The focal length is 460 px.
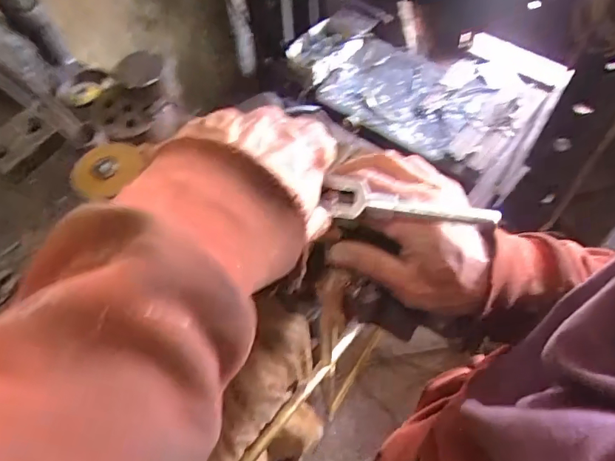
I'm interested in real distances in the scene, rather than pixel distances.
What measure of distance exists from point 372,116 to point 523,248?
41.52 inches

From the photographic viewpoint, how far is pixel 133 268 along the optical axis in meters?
0.14

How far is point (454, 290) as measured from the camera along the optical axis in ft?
1.03

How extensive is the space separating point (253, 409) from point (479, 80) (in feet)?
3.96

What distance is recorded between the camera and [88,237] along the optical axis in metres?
0.16

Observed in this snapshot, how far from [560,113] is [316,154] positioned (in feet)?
2.92

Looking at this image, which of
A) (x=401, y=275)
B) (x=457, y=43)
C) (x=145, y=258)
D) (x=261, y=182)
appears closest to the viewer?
(x=145, y=258)

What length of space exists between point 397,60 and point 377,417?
104.2 centimetres

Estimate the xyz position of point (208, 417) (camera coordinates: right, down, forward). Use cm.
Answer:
(-3.2, 6.0, 14.9)

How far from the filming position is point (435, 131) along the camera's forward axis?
128.5cm

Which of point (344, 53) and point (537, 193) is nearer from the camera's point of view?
point (537, 193)

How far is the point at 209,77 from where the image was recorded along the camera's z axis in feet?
4.86

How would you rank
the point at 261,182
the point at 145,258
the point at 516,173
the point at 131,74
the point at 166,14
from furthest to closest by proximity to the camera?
the point at 166,14
the point at 516,173
the point at 131,74
the point at 261,182
the point at 145,258

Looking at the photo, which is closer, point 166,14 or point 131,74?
point 131,74

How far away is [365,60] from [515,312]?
122.8 cm

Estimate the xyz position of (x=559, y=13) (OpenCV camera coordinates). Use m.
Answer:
(0.432, -0.373, 0.801)

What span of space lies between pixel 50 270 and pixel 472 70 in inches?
56.04

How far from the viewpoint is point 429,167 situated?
0.35 meters

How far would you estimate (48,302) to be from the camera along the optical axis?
5.19 inches

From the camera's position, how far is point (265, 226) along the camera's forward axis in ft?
0.62

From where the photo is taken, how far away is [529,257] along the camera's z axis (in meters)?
0.34

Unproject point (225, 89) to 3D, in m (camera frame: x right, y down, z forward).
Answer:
(-0.270, -0.466, 1.540)

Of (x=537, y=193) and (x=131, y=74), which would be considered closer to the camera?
(x=131, y=74)
